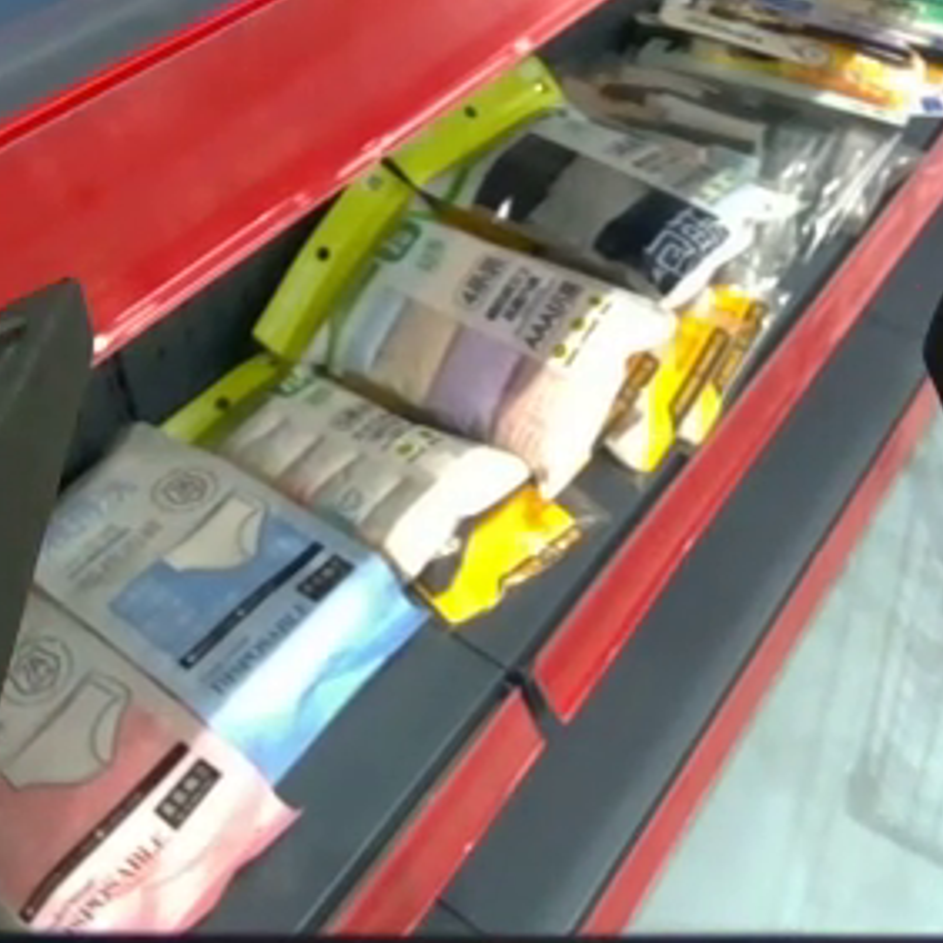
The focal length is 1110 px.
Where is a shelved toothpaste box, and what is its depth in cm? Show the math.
Pixel: (222, 586)
Edges: (149, 674), (289, 503)
Size in the image = sqrt((289 - 149)**2 + (674 - 503)**2) = 221 px
Actual size ~ 11.5 cm
Distance = focal length * actual size / size in the image = 1110 * 11.5 / 221 = 57.8 cm
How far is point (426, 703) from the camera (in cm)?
56.3
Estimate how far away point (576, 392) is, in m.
0.63
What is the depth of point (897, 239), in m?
0.86
